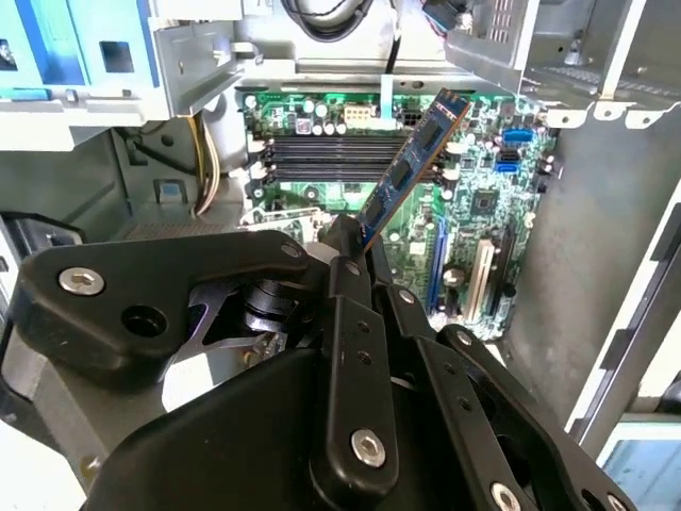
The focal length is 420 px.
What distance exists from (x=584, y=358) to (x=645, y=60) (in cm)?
19.7

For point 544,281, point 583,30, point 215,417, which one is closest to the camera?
point 215,417

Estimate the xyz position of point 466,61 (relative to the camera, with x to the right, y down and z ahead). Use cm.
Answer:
(7.9, -12.0, 25.9)

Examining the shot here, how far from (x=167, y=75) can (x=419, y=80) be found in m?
0.202

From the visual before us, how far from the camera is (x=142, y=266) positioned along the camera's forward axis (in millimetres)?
79

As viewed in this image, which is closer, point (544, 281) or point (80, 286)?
point (80, 286)

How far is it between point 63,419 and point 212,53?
0.748ft

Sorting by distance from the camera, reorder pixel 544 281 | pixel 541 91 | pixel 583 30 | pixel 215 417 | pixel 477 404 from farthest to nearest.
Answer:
pixel 544 281
pixel 583 30
pixel 541 91
pixel 477 404
pixel 215 417

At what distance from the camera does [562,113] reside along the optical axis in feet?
0.595

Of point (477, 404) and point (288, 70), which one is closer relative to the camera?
point (477, 404)

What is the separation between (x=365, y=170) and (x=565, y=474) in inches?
10.95

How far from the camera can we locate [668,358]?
47.3 cm

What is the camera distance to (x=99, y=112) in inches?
6.66

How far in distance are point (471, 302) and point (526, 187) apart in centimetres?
11.7

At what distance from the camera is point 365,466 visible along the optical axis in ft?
0.198

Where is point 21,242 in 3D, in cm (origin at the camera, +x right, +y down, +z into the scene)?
(-15.7, -0.6, 20.6)

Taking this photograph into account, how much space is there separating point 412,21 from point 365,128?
0.261 feet

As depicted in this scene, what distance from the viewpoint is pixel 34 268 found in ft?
0.218

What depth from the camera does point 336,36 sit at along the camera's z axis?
0.972 feet

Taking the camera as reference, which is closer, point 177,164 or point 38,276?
point 38,276

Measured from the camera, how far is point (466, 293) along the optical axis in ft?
1.327

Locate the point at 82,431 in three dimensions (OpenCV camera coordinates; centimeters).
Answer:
(-3.8, 2.6, 6.1)

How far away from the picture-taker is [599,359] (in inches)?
9.70
